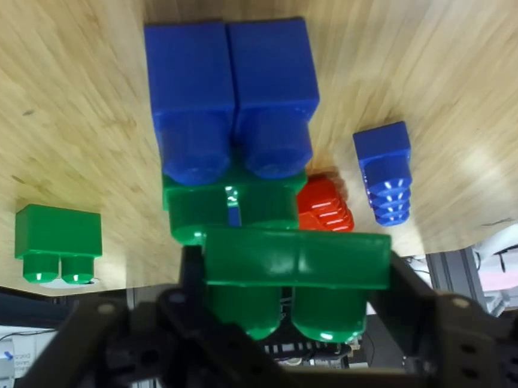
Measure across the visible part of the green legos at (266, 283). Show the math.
True size ≈ 5.6 cm
Edge pixels: (206, 281), (378, 289)
Size in the image = √((378 − 206)² + (289 − 281)²) = 172 px
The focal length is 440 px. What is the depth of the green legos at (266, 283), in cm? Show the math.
Distance = focal length × true size / size in the image = 440 × 5.6 / 172 = 14.3 cm
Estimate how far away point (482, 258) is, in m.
1.095
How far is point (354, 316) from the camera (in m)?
0.147
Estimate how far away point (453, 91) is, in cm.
23.7
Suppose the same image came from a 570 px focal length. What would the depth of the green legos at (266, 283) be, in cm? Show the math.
Distance = focal length × true size / size in the image = 570 × 5.6 / 172 = 18.6 cm
